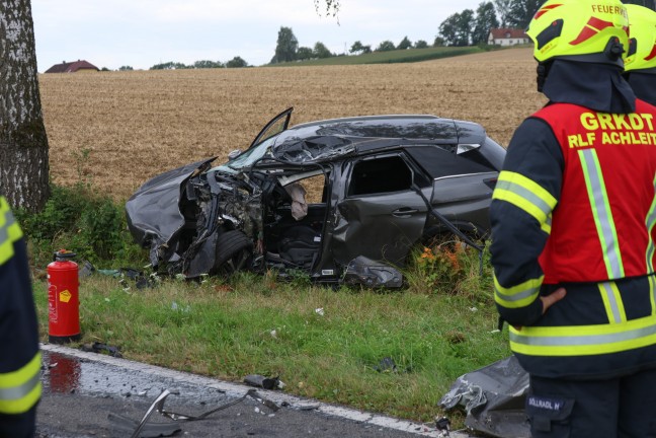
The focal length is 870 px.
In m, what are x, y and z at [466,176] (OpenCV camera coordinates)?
(1.26, -0.38, 7.91)

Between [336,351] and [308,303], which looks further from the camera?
[308,303]

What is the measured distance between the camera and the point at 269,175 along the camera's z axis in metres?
8.13

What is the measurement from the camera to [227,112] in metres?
29.2

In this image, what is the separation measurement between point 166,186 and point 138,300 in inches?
67.4

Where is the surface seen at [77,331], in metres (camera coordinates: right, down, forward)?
(-1.85, 0.83, 6.41)

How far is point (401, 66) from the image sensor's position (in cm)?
5422

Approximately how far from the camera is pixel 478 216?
782 centimetres

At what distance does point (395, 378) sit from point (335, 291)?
8.57 feet

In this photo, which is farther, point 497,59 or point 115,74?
point 497,59

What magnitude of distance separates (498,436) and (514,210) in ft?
7.37

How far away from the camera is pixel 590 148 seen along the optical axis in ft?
8.59

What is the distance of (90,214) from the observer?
30.6ft

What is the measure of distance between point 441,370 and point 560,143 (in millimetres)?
2989

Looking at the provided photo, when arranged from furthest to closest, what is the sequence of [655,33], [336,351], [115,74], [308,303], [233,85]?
[115,74]
[233,85]
[308,303]
[336,351]
[655,33]

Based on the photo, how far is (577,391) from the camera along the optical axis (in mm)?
2566

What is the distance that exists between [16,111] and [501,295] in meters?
7.85

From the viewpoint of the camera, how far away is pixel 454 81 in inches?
1586

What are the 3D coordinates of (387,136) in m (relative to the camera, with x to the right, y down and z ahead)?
(0.56, -0.77, 8.16)

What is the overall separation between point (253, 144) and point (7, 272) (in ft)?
23.5

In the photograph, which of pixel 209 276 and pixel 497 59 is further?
pixel 497 59

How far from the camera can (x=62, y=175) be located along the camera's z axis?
52.9 ft

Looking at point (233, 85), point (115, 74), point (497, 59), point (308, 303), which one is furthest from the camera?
point (497, 59)
